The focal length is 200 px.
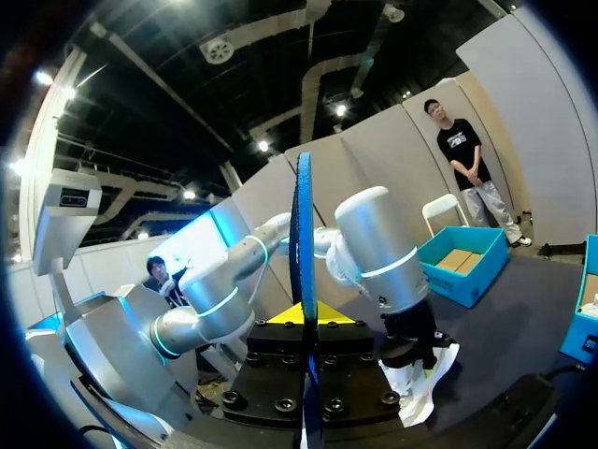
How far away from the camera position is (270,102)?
13.725ft

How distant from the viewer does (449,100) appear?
1.383 meters

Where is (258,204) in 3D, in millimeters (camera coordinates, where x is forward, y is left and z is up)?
(1927, 541, 260)

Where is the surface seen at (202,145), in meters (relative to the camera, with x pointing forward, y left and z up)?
(4.345, 2.946, 2.275)

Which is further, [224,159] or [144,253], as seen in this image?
[224,159]

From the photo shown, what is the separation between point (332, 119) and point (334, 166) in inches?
172.78

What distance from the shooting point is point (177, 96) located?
2.571 m

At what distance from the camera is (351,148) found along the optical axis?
6.321 feet

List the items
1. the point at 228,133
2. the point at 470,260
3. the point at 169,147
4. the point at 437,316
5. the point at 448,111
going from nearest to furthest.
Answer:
1. the point at 437,316
2. the point at 470,260
3. the point at 448,111
4. the point at 169,147
5. the point at 228,133

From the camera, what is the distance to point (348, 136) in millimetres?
1904

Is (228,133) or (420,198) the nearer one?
(420,198)

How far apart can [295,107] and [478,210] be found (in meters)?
5.087

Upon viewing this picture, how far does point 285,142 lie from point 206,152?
2435 millimetres

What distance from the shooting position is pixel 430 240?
2.699 ft

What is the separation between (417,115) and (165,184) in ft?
20.762

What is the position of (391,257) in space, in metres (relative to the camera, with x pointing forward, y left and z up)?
(0.252, -0.108, -0.038)

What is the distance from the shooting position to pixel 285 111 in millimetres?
4753

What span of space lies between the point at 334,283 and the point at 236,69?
4.242 meters

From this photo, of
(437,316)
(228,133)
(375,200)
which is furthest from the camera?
(228,133)

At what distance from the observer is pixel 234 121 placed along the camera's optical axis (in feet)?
13.921

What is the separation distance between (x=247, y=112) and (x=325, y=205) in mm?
4047

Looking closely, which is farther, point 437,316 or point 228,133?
point 228,133

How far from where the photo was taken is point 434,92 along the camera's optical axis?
1433mm
